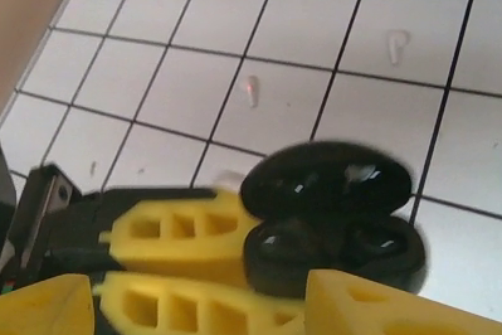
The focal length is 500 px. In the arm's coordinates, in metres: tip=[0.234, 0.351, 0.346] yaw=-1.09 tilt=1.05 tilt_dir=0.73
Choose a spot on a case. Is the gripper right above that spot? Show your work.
Case: pixel (335, 242)
Where the gripper would land: (267, 326)
Error right in the picture ≈ 0.020 m
Error up in the picture ≈ 0.020 m
Picture right, in the arm's axes = (cos(yaw), sin(yaw)) = (cos(-1.09), sin(-1.09)) = (0.462, -0.887)
Picture up, in the arm's axes = (-sin(yaw), cos(yaw)) = (0.887, 0.462)
Move = error right × picture right + error up × picture up = 0.020 × (0.462, -0.887) + 0.020 × (0.887, 0.462) = (0.027, -0.009) m
New position = tip + move = (0.234, 0.351) + (0.027, -0.009) = (0.261, 0.342) m
Length of the move = √(0.027² + (-0.009)²) = 0.028 m
Lined up (within 0.02 m)? 0.028 ≥ 0.02, so no
